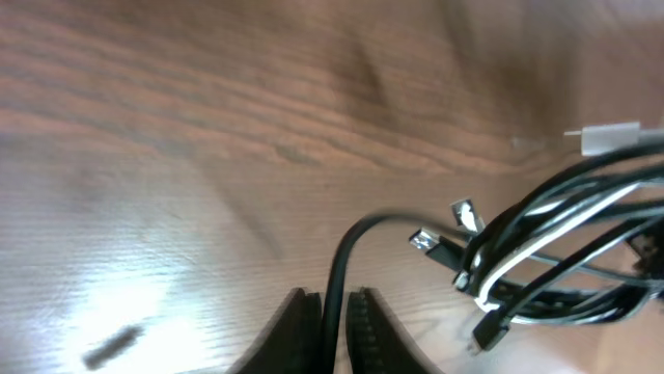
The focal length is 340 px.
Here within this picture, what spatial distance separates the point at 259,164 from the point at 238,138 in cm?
2.5

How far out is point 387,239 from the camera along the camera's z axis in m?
0.34

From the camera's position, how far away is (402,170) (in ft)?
1.08

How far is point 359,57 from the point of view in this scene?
0.28 m

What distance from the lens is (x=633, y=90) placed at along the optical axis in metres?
0.60

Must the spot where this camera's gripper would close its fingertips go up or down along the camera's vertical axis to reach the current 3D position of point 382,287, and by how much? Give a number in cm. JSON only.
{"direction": "down", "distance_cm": 6.9}

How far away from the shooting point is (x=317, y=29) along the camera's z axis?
254 millimetres

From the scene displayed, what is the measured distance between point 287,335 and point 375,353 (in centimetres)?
1.8

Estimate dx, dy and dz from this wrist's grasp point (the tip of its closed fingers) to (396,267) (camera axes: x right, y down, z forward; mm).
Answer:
(66, 50, 257)

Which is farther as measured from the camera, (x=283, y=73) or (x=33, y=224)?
(x=283, y=73)

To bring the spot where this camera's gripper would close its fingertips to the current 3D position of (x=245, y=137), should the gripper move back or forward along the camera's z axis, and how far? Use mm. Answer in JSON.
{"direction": "forward", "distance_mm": 144}

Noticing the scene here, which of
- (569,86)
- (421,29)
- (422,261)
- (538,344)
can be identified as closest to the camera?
(421,29)

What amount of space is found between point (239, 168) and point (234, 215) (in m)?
0.04

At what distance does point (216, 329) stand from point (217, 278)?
0.04 metres

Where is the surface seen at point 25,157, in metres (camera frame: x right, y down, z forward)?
(-0.165, -0.016, 0.178)

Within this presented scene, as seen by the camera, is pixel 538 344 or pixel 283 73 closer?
pixel 283 73

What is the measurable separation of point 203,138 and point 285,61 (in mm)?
81

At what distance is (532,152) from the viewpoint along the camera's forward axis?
45.6cm

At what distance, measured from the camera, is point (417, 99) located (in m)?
0.32

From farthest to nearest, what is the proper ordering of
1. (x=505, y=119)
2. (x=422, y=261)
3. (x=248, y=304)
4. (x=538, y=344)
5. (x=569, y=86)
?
(x=538, y=344) > (x=569, y=86) > (x=505, y=119) > (x=422, y=261) > (x=248, y=304)

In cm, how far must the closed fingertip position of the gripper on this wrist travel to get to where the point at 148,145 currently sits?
17.1

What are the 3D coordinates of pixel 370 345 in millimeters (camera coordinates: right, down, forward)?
(7, 30, 63)

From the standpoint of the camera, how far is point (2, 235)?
0.588ft

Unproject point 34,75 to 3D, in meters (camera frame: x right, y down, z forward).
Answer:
(-0.156, -0.058, 0.174)

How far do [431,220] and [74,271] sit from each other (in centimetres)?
31.1

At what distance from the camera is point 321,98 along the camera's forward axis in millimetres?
266

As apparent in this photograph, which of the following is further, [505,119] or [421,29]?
[505,119]
